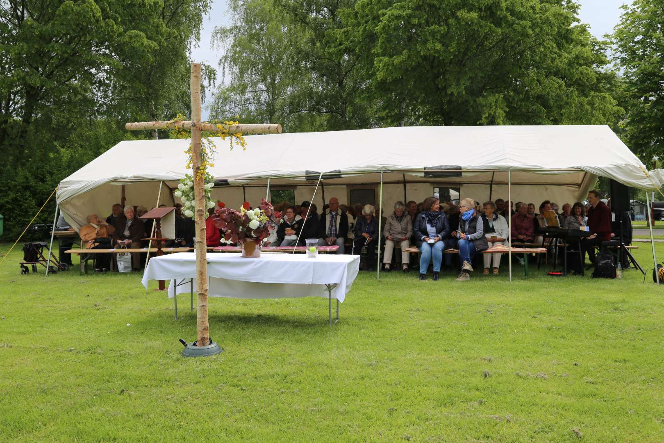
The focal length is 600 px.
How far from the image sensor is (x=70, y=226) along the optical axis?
41.0 ft

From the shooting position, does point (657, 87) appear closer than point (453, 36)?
No

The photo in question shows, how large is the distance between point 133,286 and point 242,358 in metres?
4.73

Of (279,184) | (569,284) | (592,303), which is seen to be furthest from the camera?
(279,184)

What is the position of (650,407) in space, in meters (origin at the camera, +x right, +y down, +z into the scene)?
(1.96, 1.14, 3.67)

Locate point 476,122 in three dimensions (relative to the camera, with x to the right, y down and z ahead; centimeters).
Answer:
(458, -315, 1903)

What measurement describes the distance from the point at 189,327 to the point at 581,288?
531 cm

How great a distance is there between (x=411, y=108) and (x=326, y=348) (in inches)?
686

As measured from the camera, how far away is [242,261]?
5.97m

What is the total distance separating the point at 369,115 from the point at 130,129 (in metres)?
19.2

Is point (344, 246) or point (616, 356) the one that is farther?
point (344, 246)

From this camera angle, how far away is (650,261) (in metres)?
11.6

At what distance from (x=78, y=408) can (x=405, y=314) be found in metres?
3.70

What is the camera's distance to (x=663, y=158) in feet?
75.0

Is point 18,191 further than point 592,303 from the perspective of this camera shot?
Yes

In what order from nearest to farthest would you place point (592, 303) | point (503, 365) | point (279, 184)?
point (503, 365), point (592, 303), point (279, 184)

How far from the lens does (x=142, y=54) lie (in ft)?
65.9

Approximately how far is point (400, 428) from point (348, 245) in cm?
802

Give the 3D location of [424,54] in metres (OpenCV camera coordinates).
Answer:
(2.71, -4.90, 17.56)

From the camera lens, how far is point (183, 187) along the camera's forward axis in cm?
551

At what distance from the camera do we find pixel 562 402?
377 centimetres

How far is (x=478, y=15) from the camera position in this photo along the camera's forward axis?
687 inches

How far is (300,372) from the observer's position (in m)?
4.49
